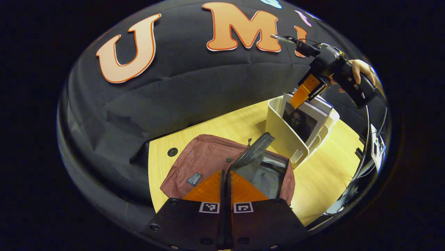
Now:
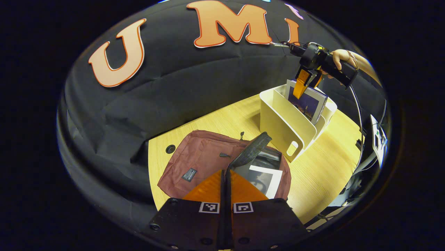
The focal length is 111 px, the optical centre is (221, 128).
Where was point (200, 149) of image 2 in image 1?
[206, 153]
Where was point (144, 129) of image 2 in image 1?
[146, 129]
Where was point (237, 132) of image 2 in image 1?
[242, 138]
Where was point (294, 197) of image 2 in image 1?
[297, 202]
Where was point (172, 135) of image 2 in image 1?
[175, 137]
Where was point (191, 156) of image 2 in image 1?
[196, 160]
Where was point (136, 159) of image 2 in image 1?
[135, 160]
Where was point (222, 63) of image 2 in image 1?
[232, 69]
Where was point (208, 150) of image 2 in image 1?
[215, 155]
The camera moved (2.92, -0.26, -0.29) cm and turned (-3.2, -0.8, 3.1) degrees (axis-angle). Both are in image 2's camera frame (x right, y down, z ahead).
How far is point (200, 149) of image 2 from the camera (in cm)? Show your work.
Same point in image 1: (206, 153)
Lens distortion: too large to triangulate
Depth ~ 36.2 cm
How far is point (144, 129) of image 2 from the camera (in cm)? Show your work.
Same point in image 1: (146, 129)
Lens distortion: too large to triangulate
Depth ~ 45.9 cm
